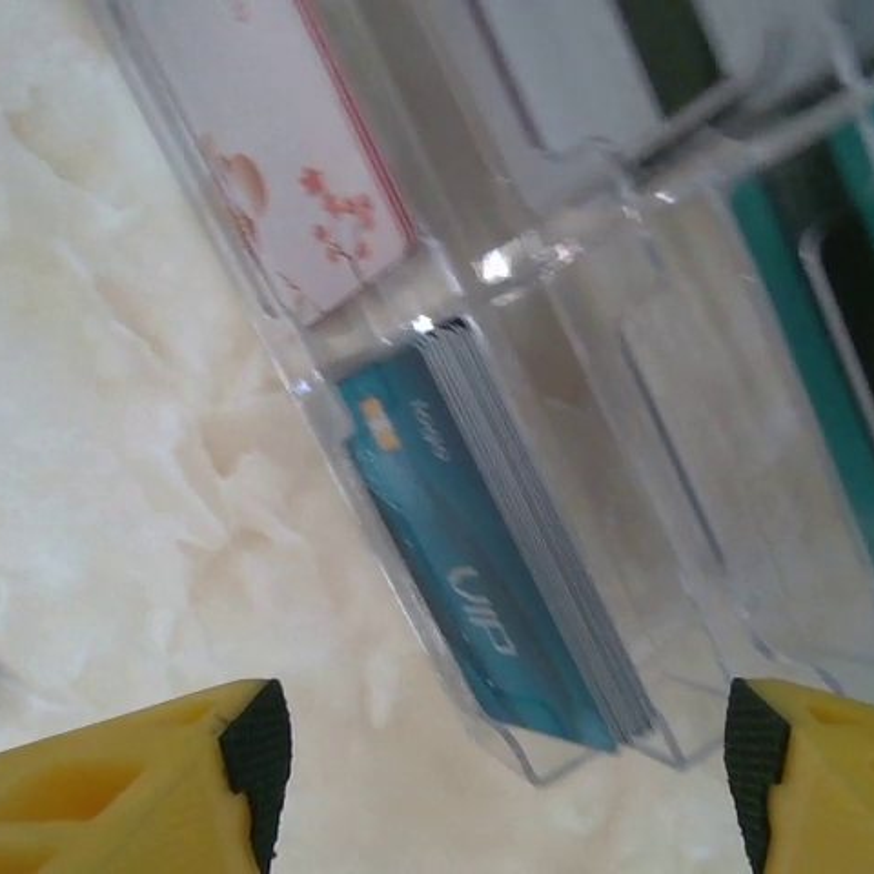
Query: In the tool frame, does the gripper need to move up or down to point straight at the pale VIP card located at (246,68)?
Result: Up.
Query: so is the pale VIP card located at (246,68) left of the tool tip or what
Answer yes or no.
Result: Yes.
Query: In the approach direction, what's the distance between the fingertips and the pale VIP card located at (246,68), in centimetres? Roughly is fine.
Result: 8 cm.
